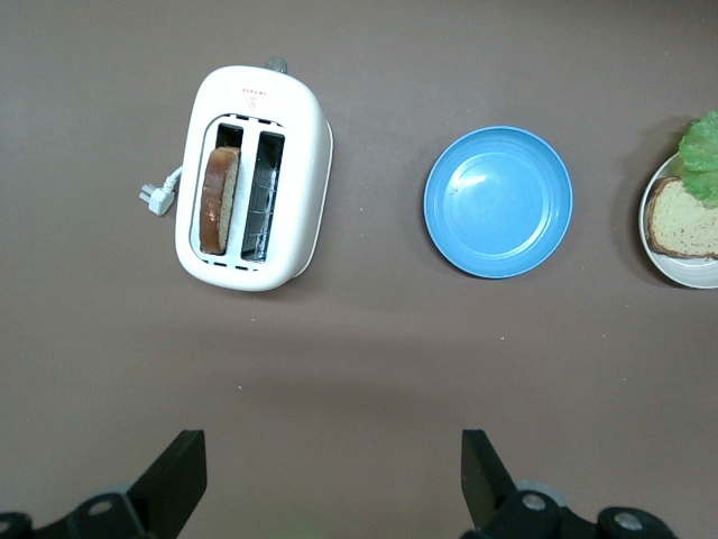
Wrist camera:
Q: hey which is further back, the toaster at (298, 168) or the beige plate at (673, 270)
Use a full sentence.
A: Seen from the camera, of the toaster at (298, 168) and the beige plate at (673, 270) the further one is the beige plate.
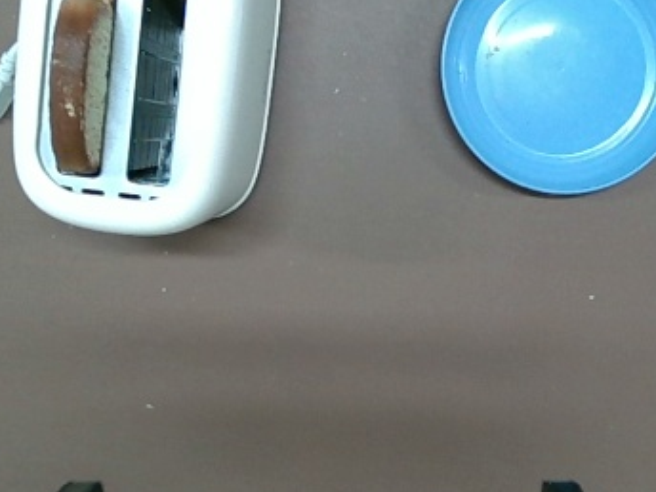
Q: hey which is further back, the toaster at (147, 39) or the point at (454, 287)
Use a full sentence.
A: Seen from the camera, of the toaster at (147, 39) and the point at (454, 287) the further one is the point at (454, 287).
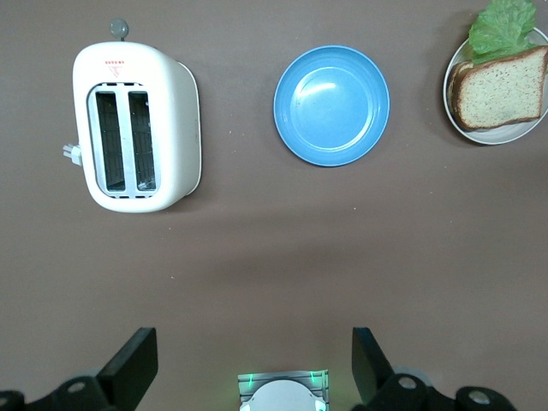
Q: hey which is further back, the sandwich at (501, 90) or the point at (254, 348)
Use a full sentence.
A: Seen from the camera, of the sandwich at (501, 90) and the point at (254, 348) the further one is the point at (254, 348).
